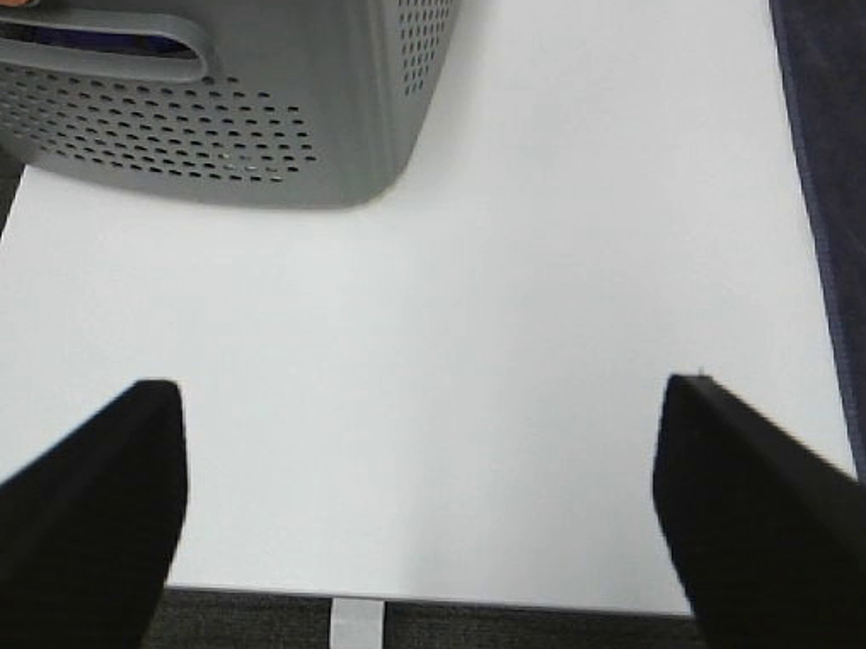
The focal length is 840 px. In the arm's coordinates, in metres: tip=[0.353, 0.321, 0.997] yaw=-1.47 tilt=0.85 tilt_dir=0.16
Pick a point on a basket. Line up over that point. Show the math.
Basket: pixel (283, 99)
Spot straight below the gripper: (447, 586)
Offset right in the image ≈ -0.064 m
Offset up in the image ≈ 0.178 m
Image right, in the arm's axes = (cos(yaw), sin(yaw)) = (cos(-1.47), sin(-1.47)) = (0.101, -0.995)
Image up, in the arm's axes = (-sin(yaw), cos(yaw)) = (0.995, 0.101)
Move = offset right × image right + offset up × image up = -0.064 × (0.101, -0.995) + 0.178 × (0.995, 0.101) = (0.171, 0.082) m
New position = tip + move = (0.353, 0.321) + (0.171, 0.082) = (0.524, 0.403) m
Length of the move = √(0.171² + 0.082²) = 0.190 m
Lined up before moving (within 0.02 m)? 0.190 ≥ 0.02, so no
